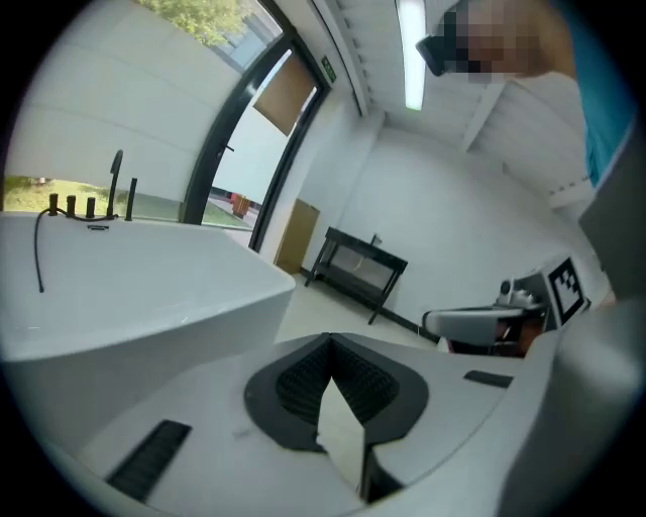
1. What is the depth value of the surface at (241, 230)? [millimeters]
1655 millimeters
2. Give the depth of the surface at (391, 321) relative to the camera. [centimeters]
201.6 centimeters
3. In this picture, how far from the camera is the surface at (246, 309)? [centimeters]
40.8 centimeters
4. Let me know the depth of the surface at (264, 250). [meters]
1.881 meters
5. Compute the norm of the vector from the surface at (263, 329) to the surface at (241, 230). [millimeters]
1457 millimeters
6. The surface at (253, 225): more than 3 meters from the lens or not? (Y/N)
N
